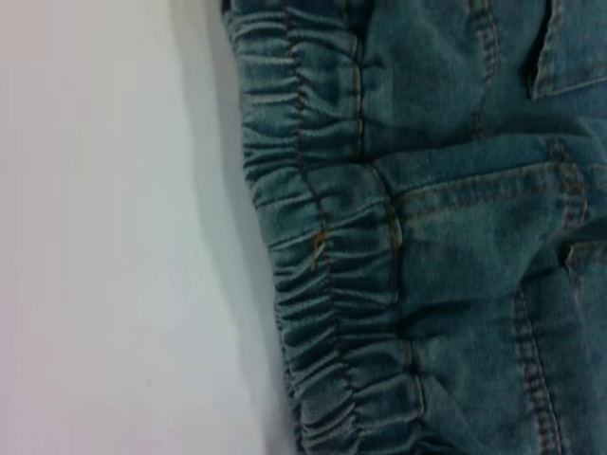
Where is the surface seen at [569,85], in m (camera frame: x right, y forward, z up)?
(0.116, 0.248, 0.062)

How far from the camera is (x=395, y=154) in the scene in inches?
7.66

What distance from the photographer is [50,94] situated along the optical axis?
0.168 metres

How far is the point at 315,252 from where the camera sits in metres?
0.186

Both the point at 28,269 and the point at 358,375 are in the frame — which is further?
the point at 358,375

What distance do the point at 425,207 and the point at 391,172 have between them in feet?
0.054

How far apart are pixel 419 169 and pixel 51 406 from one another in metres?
0.134

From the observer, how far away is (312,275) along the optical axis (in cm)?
18.7

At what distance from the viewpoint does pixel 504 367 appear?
213 mm

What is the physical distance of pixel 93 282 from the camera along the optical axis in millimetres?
169

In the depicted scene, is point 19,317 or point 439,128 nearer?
point 19,317

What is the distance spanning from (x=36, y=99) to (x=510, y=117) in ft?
0.563

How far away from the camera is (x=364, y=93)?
19.3 cm

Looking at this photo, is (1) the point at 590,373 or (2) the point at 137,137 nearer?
(2) the point at 137,137

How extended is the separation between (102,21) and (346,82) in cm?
7.8

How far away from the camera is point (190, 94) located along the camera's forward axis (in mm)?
186

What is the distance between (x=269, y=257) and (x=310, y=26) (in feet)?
0.250

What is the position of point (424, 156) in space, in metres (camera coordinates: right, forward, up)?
(0.043, 0.196, 0.025)

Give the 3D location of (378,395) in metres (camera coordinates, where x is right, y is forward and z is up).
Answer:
(0.027, 0.195, -0.056)

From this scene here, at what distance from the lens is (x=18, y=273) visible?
16.1cm
